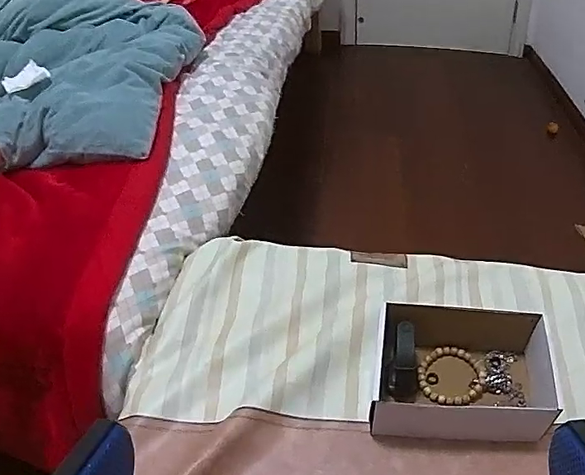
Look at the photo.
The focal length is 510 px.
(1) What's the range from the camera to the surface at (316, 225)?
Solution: Somewhere near 139 centimetres.
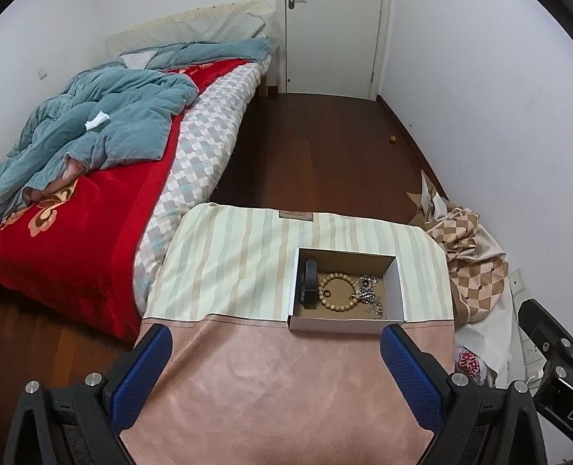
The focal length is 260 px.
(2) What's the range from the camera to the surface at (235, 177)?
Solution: Somewhere near 131 centimetres.
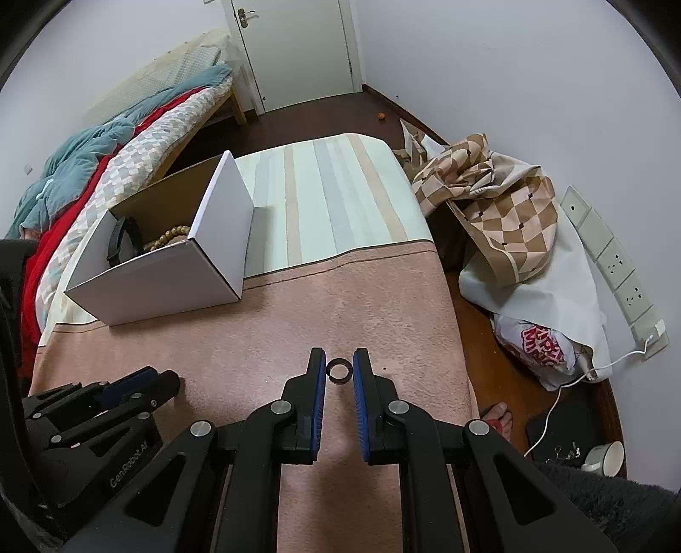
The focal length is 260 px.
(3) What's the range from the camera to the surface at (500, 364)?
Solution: Somewhere near 52 centimetres.
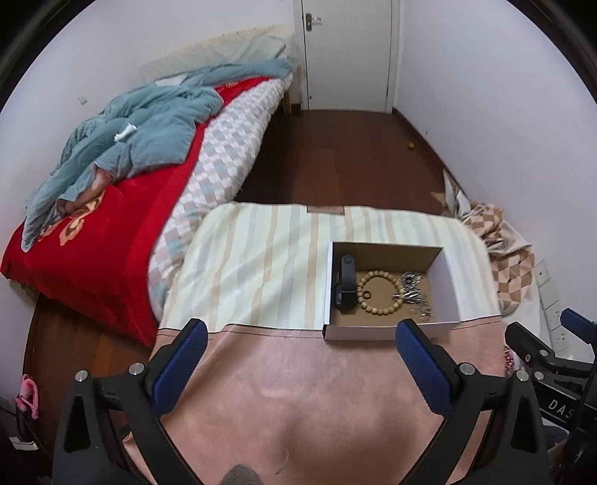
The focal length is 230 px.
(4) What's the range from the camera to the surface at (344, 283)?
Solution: Somewhere near 29 centimetres.
